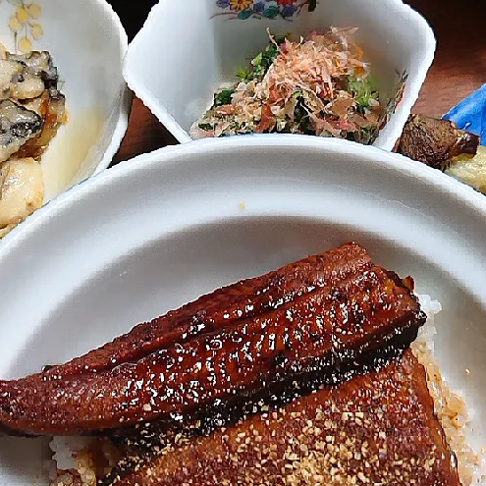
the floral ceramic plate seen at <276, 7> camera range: 30.8 cm
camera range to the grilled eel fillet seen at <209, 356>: 24.5 cm
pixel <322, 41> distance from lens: 30.7 cm
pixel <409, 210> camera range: 25.7 cm
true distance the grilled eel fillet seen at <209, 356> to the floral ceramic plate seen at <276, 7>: 11.4 cm
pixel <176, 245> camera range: 26.3 cm
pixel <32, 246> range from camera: 24.6 cm
